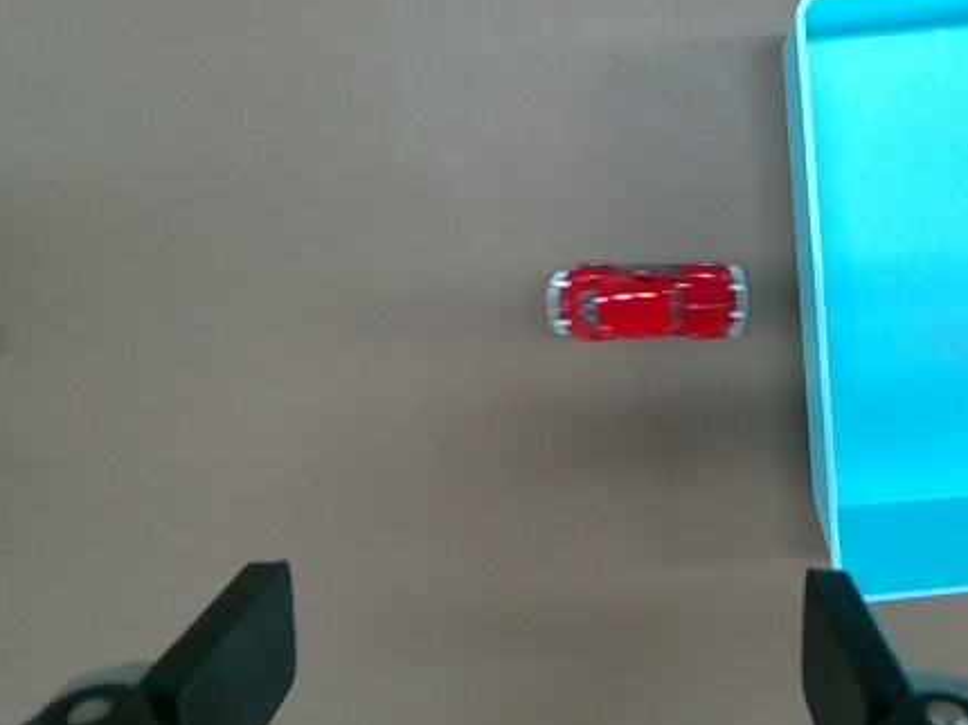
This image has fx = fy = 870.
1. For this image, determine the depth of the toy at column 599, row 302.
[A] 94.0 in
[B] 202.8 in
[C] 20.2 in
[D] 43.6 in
C
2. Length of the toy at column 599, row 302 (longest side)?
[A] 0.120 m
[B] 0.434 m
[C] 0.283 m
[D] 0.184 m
A
